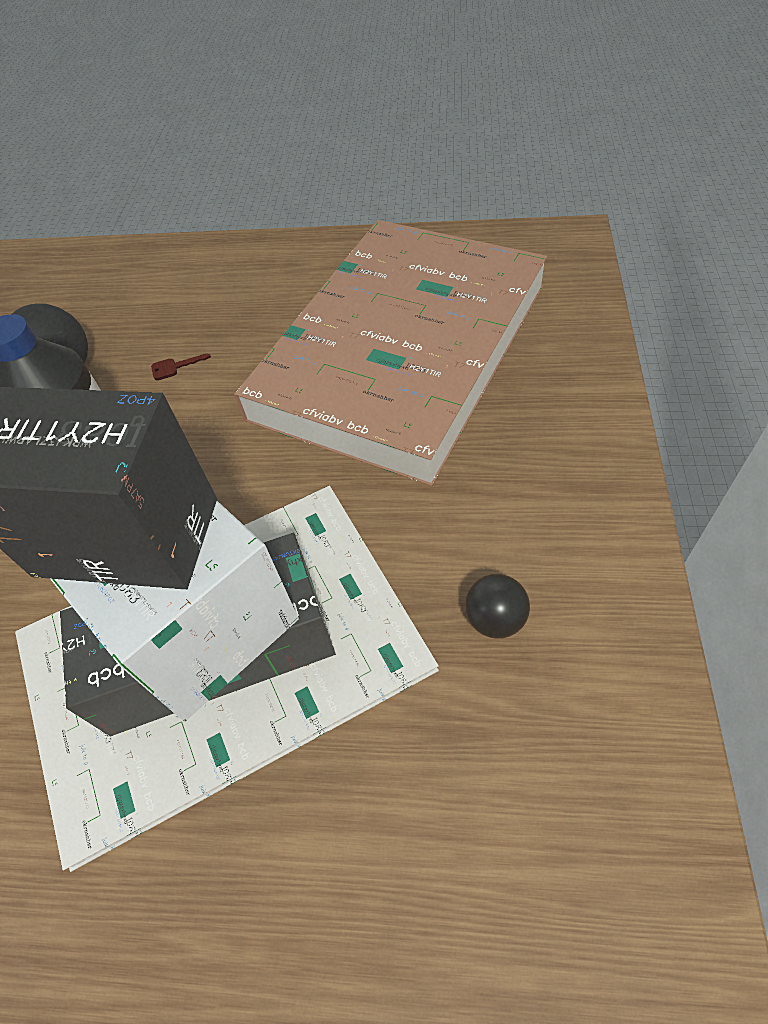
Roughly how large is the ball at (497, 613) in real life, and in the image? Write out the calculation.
Actual span ≈ 3.8 cm
Endpoints: (497, 574), (497, 638)
Apparent span = 638 - 574 = 64 px
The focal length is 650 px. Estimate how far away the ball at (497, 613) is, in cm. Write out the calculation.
Depth = focal length * actual span / apparent span = 650 * 3.8 / 64 = 38.6 cm
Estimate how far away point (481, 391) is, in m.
0.530
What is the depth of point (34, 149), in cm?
271.9
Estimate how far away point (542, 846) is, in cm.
34.6
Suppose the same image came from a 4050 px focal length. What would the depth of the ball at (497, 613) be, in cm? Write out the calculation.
Depth = focal length * actual span / apparent span = 4050 * 3.8 / 64 = 240.5 cm
